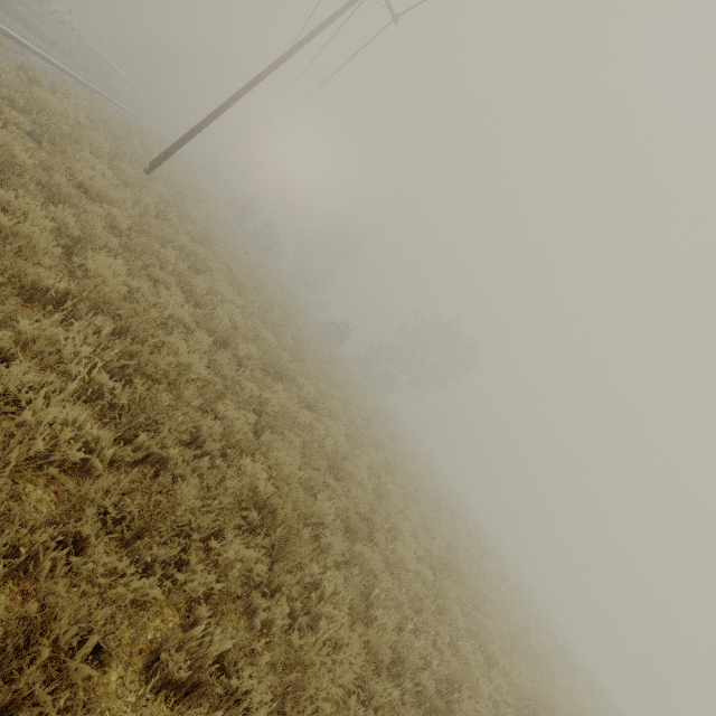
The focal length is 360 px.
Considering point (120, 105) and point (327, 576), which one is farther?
point (120, 105)

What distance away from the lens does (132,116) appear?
25.3 meters

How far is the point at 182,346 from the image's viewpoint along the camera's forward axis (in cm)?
531

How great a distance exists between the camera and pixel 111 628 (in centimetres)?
249

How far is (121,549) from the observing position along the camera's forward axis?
9.99 ft

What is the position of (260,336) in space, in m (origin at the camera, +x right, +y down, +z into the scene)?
(-3.02, -0.67, 11.03)

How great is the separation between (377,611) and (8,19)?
2027 centimetres

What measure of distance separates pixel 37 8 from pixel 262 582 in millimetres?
32916

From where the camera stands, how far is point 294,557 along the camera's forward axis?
4129 millimetres

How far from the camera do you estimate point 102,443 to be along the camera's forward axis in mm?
3203

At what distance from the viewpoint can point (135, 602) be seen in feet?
9.19

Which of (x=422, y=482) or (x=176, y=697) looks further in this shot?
(x=422, y=482)

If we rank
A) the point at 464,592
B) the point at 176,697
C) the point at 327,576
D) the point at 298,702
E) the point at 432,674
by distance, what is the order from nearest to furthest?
the point at 176,697, the point at 298,702, the point at 327,576, the point at 432,674, the point at 464,592

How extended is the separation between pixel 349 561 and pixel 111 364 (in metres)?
4.63

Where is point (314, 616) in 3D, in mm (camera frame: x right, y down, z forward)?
(-503, 3024, 4180)

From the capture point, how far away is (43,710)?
178 centimetres

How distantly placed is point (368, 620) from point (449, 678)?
87.0 inches

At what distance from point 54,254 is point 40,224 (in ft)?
2.13

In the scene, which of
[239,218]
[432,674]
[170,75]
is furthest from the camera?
[170,75]

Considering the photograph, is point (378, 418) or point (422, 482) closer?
point (422, 482)

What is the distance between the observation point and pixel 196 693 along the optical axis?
8.46ft
